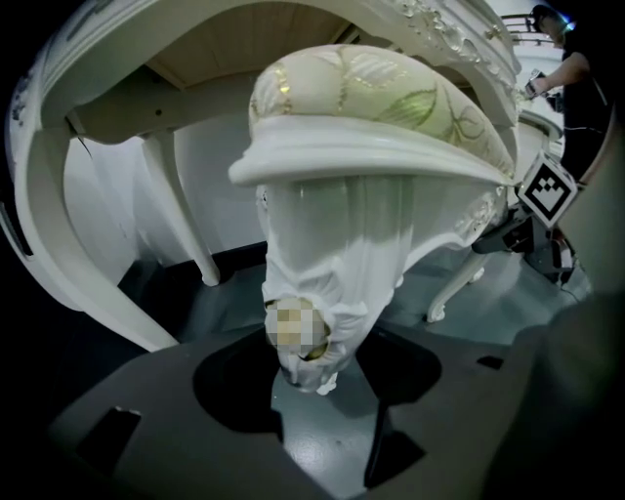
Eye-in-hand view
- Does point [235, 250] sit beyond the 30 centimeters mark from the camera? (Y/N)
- Y
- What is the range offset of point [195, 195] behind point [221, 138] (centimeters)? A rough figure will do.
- Estimated 8 centimeters.
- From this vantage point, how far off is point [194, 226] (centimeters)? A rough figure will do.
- About 41 centimeters.
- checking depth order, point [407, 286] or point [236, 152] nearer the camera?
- Point [236, 152], I think.
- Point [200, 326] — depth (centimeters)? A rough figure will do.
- It's about 40 centimeters away.
